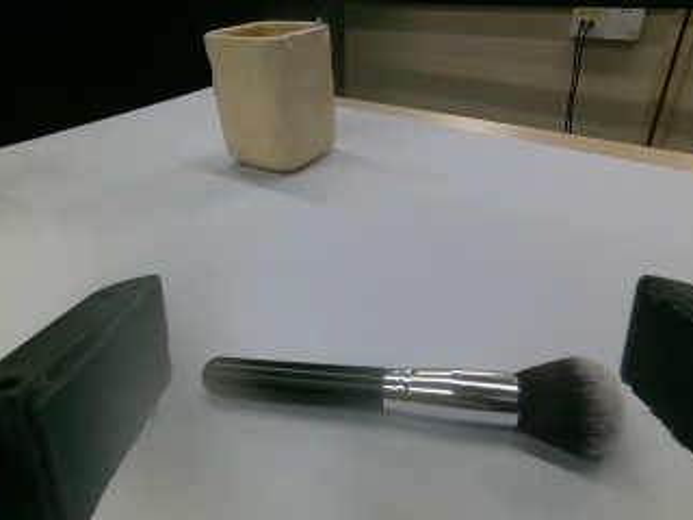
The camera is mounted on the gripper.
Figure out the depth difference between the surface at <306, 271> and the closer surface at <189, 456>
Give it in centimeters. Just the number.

9.9

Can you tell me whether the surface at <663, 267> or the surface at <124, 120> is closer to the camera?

surface at <663, 267>

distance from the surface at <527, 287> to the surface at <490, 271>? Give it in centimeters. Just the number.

2.3

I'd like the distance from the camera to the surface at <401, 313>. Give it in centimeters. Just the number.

24.3

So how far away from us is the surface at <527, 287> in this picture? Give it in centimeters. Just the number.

25.3

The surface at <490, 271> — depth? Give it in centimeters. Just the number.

26.8

